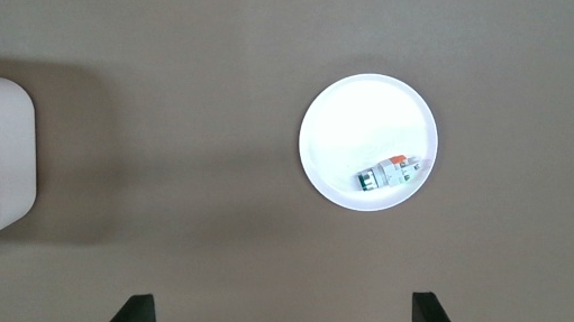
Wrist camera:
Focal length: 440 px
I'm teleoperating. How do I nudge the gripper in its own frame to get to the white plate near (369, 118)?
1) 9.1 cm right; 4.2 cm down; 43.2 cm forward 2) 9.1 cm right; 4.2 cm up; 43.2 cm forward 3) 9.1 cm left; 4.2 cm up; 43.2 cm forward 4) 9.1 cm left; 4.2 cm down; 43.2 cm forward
2)
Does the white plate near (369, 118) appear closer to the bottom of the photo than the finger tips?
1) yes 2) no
2)
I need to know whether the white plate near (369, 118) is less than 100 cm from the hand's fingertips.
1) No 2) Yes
2)
